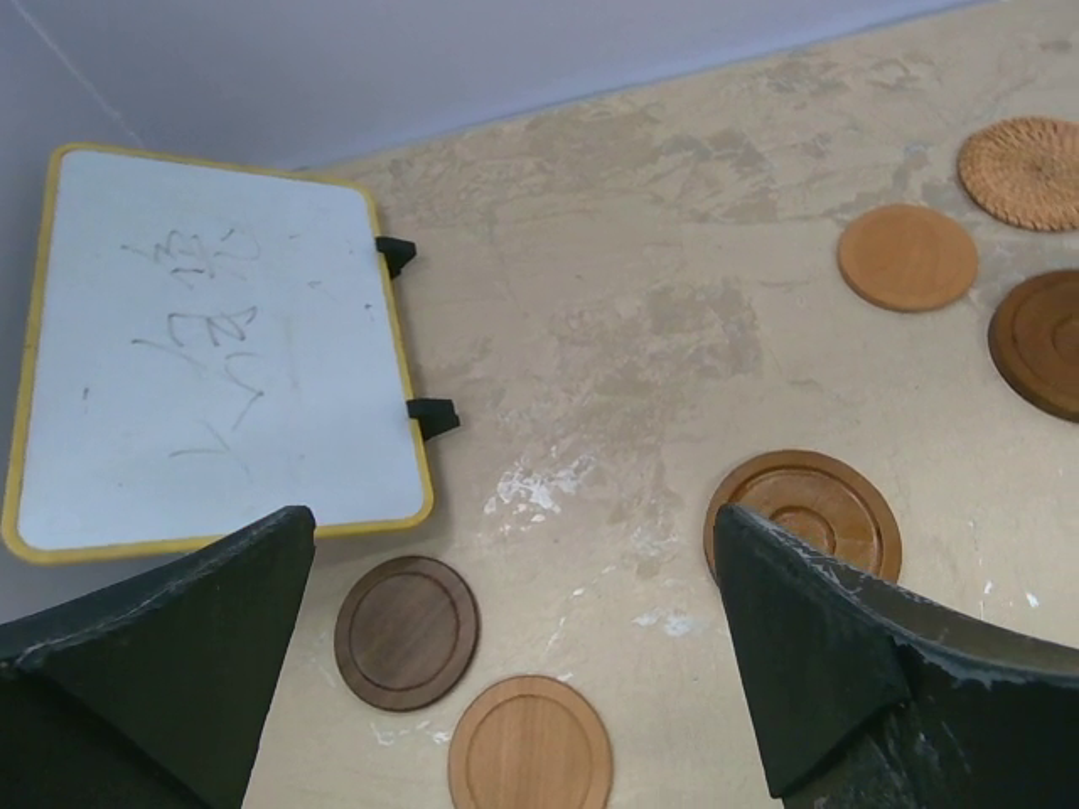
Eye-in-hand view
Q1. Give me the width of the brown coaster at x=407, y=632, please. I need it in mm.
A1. 89

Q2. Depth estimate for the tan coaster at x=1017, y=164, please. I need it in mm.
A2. 474

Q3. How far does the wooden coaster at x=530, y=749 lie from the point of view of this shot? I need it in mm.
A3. 357

